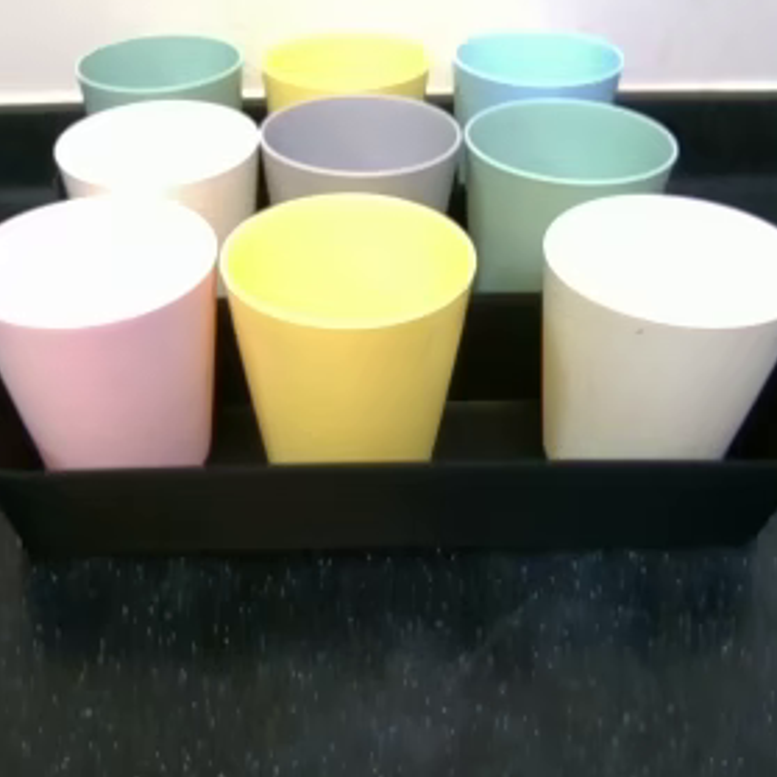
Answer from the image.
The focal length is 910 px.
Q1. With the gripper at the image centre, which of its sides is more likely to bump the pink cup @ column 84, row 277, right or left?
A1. Left.

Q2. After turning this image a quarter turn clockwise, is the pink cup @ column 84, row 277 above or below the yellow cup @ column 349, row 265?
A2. Above.

